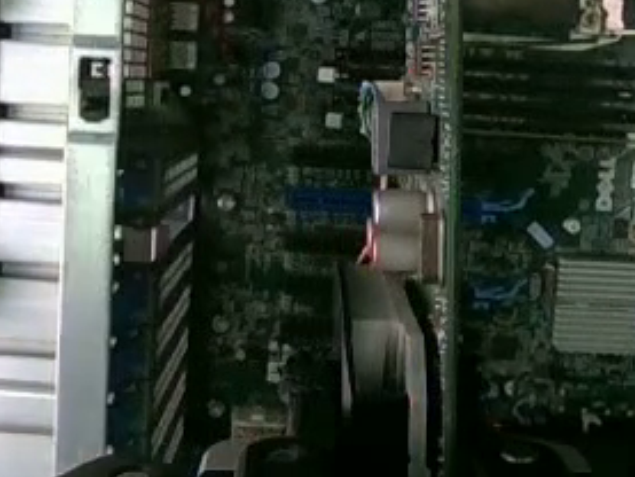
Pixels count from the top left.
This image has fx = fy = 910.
how far away is the spot at 620,14 from the camera in this shot
(Unit: centimeters) Tell me briefly.
39.9 cm.

Quick one: depth of the spot at 558,81? (Unit: centimeters) Tell me briefly.
That's 41.6 cm.

Figure out whether the spot at 83,76 or the spot at 576,198 is nearer the camera. Tell me briefly.
Closer: the spot at 83,76

Estimate the distance from the camera to the small silver heatsink at 599,306. (Unit: centimeters) Tell me briefly.
About 43.2 cm from the camera.

Tell which is farther away: the spot at 131,221 or the spot at 606,255. Tell me briefly.
The farther one is the spot at 606,255.

Any idea how far the small silver heatsink at 599,306 is from the motherboard at 267,69? (Unit: centimeters) Tell me briefly.
Somewhere around 19.2 cm.

